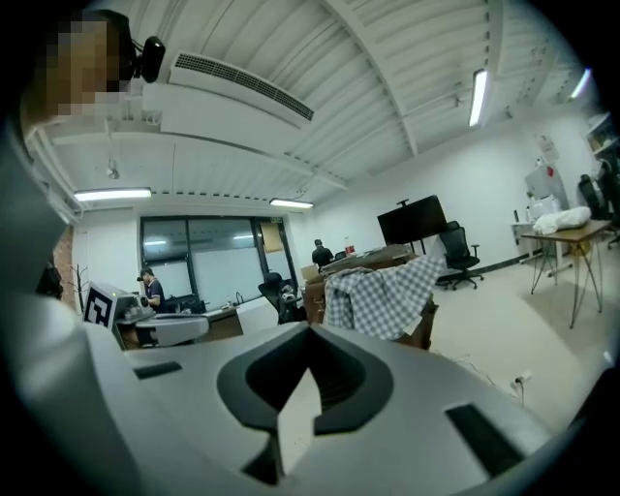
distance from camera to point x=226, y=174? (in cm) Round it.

226 centimeters.

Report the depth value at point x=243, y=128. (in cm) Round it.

121 centimeters.

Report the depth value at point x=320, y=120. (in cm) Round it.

167 centimeters.

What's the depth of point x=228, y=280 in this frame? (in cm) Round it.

296 centimeters.

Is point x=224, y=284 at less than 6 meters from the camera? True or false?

True.

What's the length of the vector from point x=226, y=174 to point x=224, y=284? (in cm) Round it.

224 centimeters.

